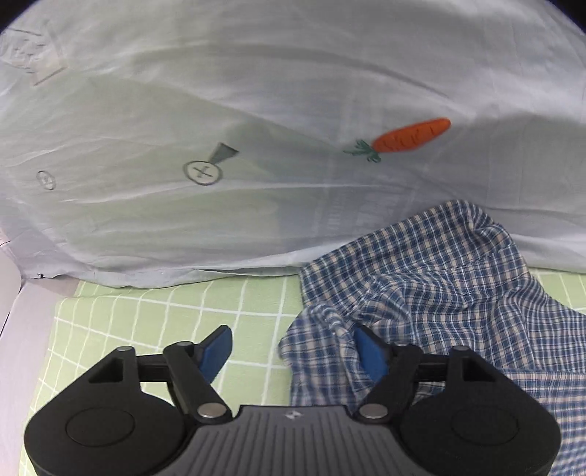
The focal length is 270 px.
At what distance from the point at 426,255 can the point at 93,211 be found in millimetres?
311

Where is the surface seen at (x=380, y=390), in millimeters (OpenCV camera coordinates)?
(24, 35, 69)

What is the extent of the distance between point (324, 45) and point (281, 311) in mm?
191

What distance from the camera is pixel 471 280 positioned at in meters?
0.179

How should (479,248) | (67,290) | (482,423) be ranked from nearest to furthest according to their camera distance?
(482,423) < (479,248) < (67,290)

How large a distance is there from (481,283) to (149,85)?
26.5cm

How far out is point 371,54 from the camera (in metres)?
0.104

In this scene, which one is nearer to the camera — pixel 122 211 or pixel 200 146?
pixel 200 146

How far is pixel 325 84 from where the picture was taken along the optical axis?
0.122 metres

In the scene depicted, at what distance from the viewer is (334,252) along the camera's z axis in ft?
0.722

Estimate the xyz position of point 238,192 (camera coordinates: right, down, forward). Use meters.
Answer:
(-0.041, -0.055, 0.195)

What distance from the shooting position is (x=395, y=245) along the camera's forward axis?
0.206 meters

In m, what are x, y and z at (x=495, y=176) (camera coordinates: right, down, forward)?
(0.156, -0.069, 0.162)

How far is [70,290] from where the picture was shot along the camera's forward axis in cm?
28.4

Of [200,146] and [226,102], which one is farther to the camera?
[200,146]

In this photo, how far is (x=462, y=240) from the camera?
0.636ft

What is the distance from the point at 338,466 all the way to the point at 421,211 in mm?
206

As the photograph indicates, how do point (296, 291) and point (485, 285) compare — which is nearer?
point (485, 285)

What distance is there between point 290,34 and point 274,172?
0.095 metres

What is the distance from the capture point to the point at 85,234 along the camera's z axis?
24.8 centimetres

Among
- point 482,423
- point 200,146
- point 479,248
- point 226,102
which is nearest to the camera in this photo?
point 482,423

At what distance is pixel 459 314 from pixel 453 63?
16.4cm

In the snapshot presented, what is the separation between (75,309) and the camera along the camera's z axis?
25.9cm
